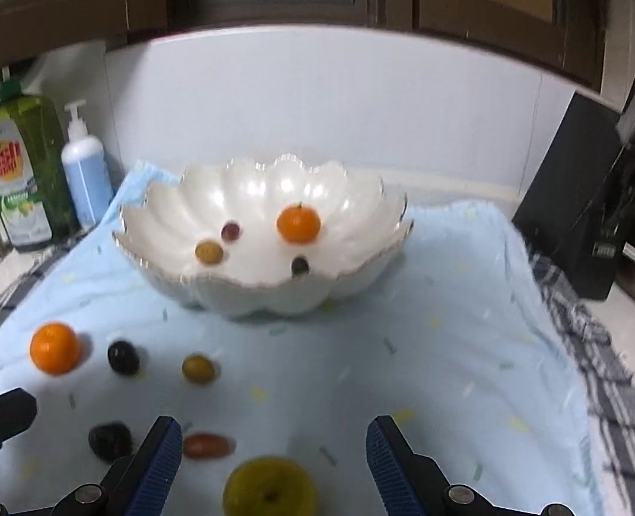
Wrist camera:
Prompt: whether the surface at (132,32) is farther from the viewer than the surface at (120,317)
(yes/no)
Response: yes

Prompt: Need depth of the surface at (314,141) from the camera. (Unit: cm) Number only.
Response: 47.2

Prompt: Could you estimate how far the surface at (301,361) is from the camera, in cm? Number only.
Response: 26.2

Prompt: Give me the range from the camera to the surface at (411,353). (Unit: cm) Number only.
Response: 27.5

